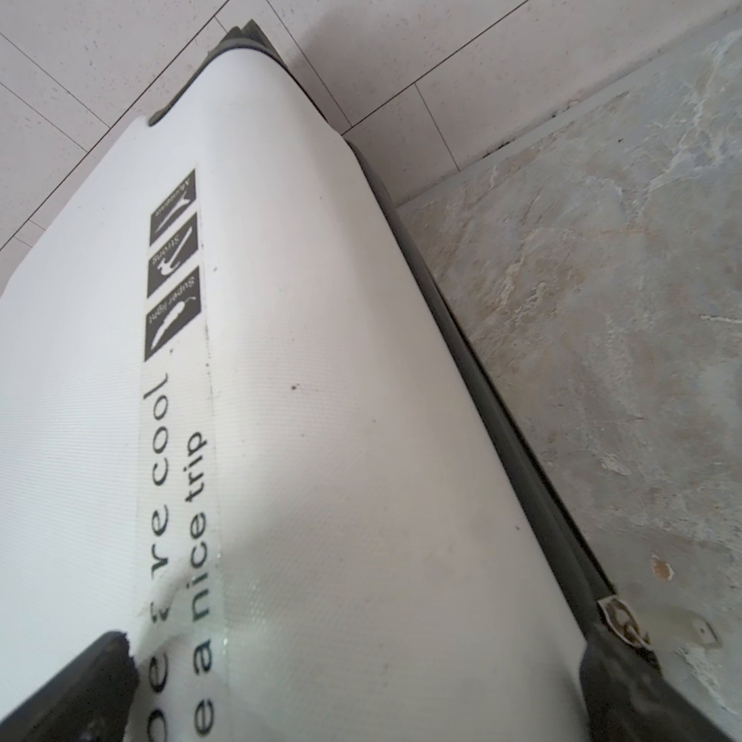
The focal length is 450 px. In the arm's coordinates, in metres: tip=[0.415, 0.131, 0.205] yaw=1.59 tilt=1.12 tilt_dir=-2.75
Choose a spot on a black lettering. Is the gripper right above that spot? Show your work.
Black lettering: pixel (207, 704)
Spot straight below the gripper: (338, 660)
Gap right in the image ~ -0.013 m
Gap up in the image ~ -0.007 m
Image right, in the arm's axes = (cos(yaw), sin(yaw)) = (cos(1.59), sin(1.59)) = (-0.019, 1.000)
Image up, in the arm's axes = (-sin(yaw), cos(yaw)) = (-1.000, -0.019)
Move = gap right * image right + gap up * image up = -0.013 * (-0.019, 1.000) + (-0.007) * (-1.000, -0.019) = (0.007, -0.013) m
New position = tip + move = (0.415, 0.131) + (0.007, -0.013) = (0.422, 0.118) m
Length of the move = sqrt(0.007**2 + (-0.013)**2) = 0.015 m
Lined up (within 0.02 m)? 0.015 < 0.02, so yes
